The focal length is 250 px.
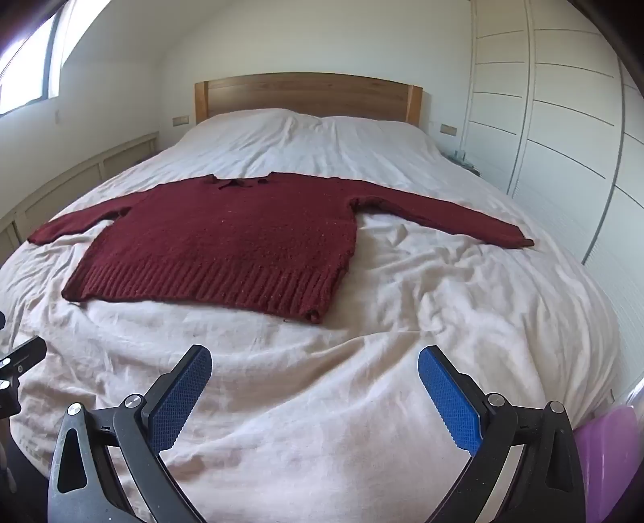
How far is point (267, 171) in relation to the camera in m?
0.66

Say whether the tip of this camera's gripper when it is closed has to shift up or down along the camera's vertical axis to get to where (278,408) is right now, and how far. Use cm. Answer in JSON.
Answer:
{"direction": "down", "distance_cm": 7.1}

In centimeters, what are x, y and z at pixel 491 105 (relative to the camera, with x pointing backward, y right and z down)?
(-126.5, 138.5, -136.8)

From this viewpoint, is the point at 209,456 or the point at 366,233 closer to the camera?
the point at 209,456

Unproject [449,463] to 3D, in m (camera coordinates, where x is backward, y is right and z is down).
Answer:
(-0.133, 0.103, 0.147)

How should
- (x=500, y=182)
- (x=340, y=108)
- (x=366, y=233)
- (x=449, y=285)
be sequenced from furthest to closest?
(x=340, y=108)
(x=500, y=182)
(x=366, y=233)
(x=449, y=285)

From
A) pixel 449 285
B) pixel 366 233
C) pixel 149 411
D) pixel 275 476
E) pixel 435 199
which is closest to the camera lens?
pixel 149 411

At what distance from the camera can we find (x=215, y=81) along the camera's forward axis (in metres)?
1.46

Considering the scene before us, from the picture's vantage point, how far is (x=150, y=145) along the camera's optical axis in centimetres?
167.0

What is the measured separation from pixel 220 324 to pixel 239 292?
45mm

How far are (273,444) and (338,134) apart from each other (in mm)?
1435

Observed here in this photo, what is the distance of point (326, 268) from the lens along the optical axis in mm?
307

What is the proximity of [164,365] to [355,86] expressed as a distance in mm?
2133

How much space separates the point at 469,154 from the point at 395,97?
0.84m

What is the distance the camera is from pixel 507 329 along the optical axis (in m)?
0.24

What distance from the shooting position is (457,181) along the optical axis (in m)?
0.76

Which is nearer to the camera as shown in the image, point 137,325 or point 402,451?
point 402,451

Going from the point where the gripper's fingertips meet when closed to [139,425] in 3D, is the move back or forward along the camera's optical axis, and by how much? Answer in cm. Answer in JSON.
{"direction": "back", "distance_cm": 8.1}

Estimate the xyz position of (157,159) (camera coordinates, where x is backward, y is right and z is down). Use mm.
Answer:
(-885, -752, -540)

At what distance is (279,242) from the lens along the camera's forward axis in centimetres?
35.5

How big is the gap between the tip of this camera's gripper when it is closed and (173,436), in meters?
0.09

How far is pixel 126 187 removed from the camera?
610 mm

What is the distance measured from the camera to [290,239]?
1.190ft

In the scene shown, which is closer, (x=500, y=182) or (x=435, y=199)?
(x=435, y=199)

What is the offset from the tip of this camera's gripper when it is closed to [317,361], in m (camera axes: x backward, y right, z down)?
(-0.087, -0.002, 0.041)

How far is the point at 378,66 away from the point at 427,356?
222.8 cm

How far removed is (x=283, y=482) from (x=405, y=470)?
0.09 m
